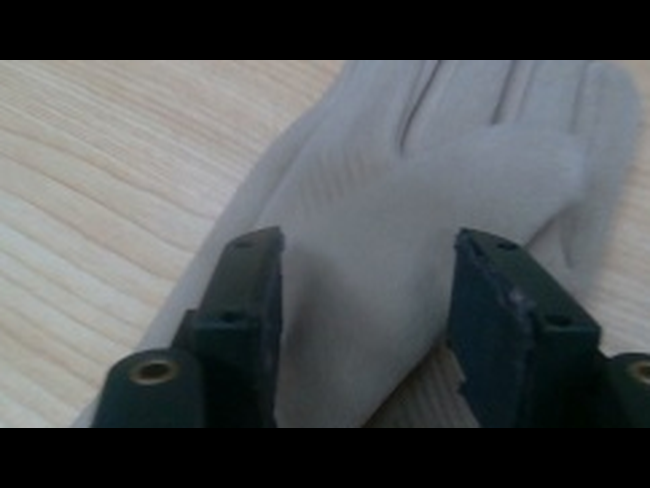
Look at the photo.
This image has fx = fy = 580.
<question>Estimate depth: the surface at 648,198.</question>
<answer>From the viewpoint of this photo, the surface at 648,198 is 5.3 inches away.</answer>
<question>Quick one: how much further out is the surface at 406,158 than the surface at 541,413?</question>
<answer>Relative to the camera, the surface at 406,158 is deeper than the surface at 541,413 by 1.6 inches.</answer>
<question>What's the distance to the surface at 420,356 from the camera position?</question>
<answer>From where the picture was taken, the surface at 420,356 is about 3.8 inches away.</answer>
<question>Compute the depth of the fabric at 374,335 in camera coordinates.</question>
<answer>Looking through the camera, the fabric at 374,335 is about 3.8 inches away.</answer>
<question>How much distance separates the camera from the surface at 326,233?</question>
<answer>Measured from the camera, the surface at 326,233 is 4.1 inches away.</answer>
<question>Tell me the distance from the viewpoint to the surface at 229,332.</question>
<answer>Measured from the camera, the surface at 229,332 is 2.8 inches away.</answer>
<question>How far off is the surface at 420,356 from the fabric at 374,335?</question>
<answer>A string stretched from the fabric at 374,335 to the surface at 420,356 would measure 0.3 inches.</answer>
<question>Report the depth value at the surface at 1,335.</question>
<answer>The surface at 1,335 has a depth from the camera of 5.4 inches.</answer>
